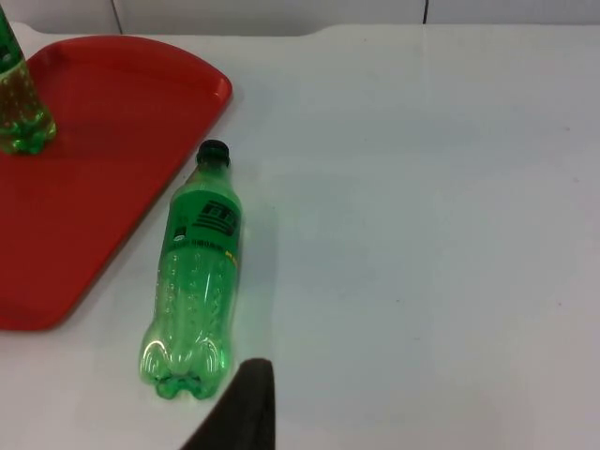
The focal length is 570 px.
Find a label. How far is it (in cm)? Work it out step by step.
Pixel: (204, 219)
Endpoints: (168, 219), (239, 231)
Apparent span = sqrt((239 - 168)**2 + (231 - 219)**2) = 72 px
Actual span ~ 5.8 cm
Distance = focal length * actual span / apparent span = 570 * 5.8 / 72 = 45.9 cm
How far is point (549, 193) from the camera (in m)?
0.530
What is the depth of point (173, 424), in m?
0.404
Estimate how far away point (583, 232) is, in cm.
49.9
